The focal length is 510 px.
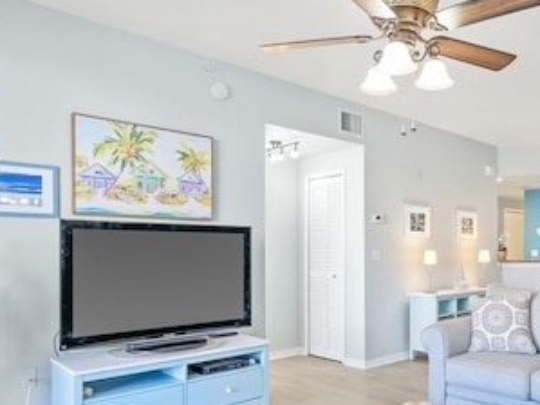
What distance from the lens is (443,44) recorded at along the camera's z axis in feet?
7.68

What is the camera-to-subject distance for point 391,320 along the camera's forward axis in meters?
5.12

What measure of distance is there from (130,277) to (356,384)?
2131mm

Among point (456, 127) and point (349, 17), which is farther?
point (456, 127)

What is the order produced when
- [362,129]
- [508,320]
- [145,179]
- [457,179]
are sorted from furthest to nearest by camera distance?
[457,179] > [362,129] > [145,179] > [508,320]

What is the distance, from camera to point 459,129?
574cm

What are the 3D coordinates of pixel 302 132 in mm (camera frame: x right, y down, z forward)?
(322, -592, 4566)

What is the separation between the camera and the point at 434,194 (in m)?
5.64

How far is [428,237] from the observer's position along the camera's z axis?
5.54 metres

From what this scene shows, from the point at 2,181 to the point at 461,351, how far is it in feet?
9.71

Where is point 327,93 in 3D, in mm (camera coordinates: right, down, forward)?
(559, -971, 4711)

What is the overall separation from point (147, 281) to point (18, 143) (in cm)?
105

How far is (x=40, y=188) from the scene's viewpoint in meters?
3.39

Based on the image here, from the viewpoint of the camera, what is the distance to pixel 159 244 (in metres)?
3.47

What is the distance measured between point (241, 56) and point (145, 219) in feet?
4.51

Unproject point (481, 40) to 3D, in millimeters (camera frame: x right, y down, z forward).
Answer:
(1407, -1070, 3277)

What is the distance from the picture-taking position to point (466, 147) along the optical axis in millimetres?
6094

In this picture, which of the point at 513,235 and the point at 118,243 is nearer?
the point at 118,243

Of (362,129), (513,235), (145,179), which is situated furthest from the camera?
(513,235)

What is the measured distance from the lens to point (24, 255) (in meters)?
3.32

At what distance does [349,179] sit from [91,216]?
8.36 ft

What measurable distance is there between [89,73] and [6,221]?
1042mm

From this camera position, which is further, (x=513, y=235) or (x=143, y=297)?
(x=513, y=235)
